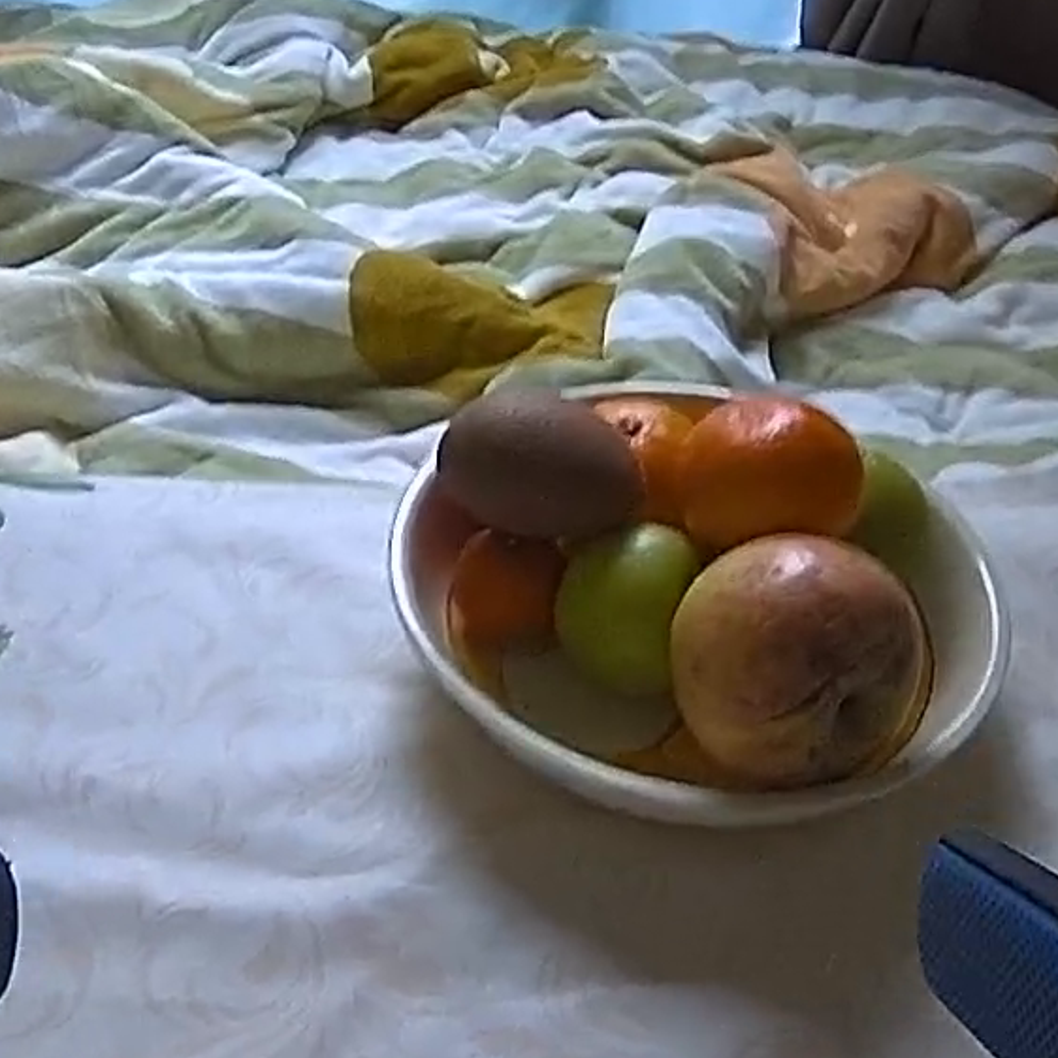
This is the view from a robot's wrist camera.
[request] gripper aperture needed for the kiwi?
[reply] Close to 5.9 centimeters.
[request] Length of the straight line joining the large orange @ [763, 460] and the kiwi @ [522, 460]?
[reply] Roughly 7.0 centimeters in a straight line.
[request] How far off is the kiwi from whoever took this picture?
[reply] The kiwi sits about 40.5 centimeters away.
